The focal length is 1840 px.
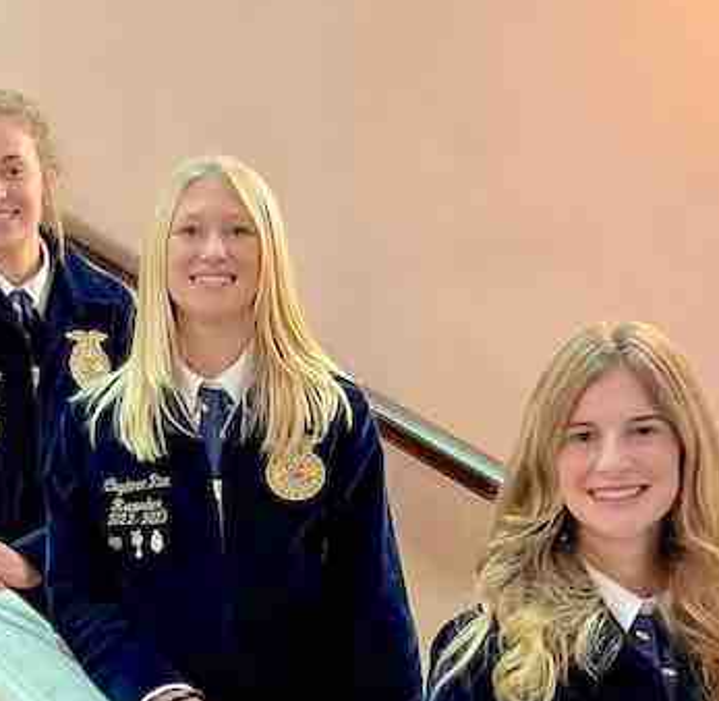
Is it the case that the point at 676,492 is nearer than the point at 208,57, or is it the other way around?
the point at 676,492

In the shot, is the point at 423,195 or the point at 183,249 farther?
the point at 423,195

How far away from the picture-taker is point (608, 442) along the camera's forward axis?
58.5 inches

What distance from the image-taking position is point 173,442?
1724 millimetres

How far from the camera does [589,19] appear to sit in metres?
3.57

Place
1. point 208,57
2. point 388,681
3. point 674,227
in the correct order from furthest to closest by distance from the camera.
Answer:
1. point 208,57
2. point 674,227
3. point 388,681

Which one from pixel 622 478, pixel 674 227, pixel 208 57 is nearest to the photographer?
pixel 622 478

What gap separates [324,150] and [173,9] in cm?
55

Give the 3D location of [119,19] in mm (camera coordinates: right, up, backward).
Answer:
(-554, 760, -4272)

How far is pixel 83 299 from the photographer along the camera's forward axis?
6.81 ft

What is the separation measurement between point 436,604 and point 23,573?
2068 millimetres

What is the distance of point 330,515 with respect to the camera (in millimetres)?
1765

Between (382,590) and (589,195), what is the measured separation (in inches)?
74.8

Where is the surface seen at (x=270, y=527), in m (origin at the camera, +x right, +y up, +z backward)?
(-0.08, -0.17, -1.73)

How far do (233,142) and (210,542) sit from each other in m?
2.41

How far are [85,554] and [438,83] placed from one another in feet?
7.21

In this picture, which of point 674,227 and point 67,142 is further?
point 67,142

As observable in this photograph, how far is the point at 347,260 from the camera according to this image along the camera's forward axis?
387 centimetres

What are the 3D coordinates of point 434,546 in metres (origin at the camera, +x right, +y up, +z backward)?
(0.15, -0.41, -3.81)

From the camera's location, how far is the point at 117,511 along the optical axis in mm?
1724

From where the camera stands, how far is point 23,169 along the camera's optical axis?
2.04 metres

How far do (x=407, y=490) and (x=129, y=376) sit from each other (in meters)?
2.14

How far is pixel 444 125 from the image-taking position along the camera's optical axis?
3.74 metres
